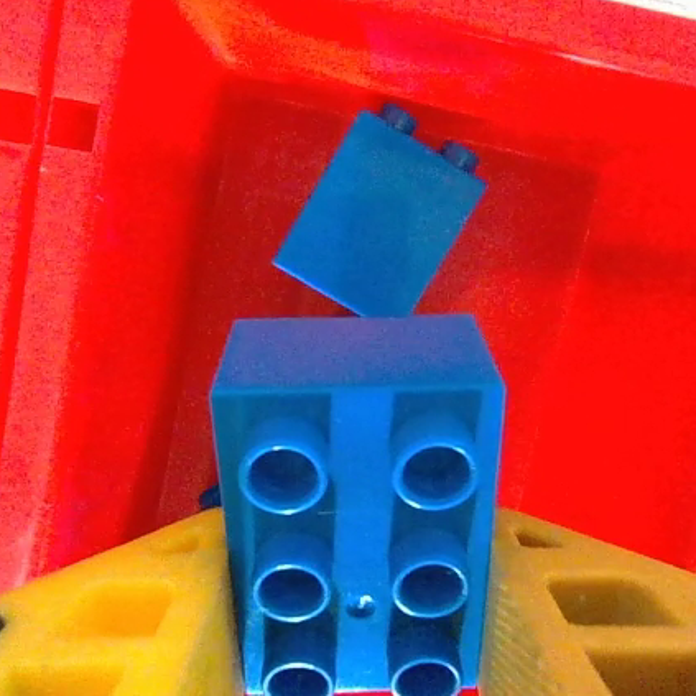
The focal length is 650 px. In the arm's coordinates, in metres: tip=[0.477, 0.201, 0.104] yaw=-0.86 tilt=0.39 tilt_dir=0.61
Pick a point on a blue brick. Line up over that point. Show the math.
Blue brick: at (357, 482)
Spot straight below the gripper: (359, 546)
Gap right in the picture ≈ -0.001 m
Gap up in the picture ≈ 0.017 m
Picture right, in the arm's axes = (cos(yaw), sin(yaw)) = (cos(-0.86), sin(-0.86)) = (0.652, -0.758)
Picture up, in the arm's axes = (-sin(yaw), cos(yaw)) = (0.758, 0.652)
Move = gap right · picture right + gap up · picture up = -0.001 · (0.652, -0.758) + 0.017 · (0.758, 0.652) = (0.012, 0.012) m
New position = tip + move = (0.477, 0.201) + (0.012, 0.012) = (0.489, 0.213) m
Length of the move = √(0.012² + 0.012²) = 0.017 m
Lined up before moving (within 0.02 m)? 0.017 < 0.02, so yes
